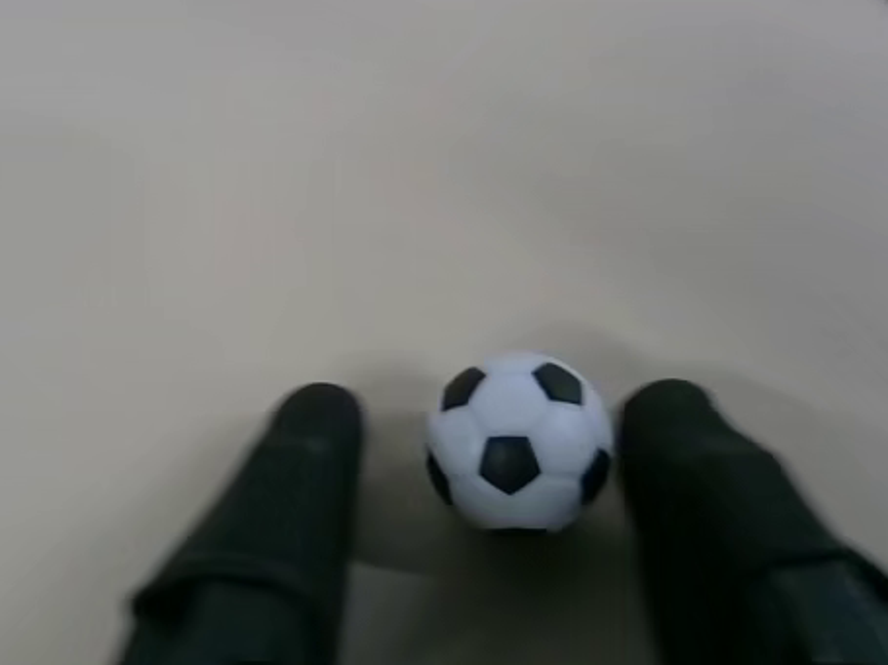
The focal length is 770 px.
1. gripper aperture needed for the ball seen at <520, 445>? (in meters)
About 0.023 m.
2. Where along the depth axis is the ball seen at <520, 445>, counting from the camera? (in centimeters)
About 8.9 cm.
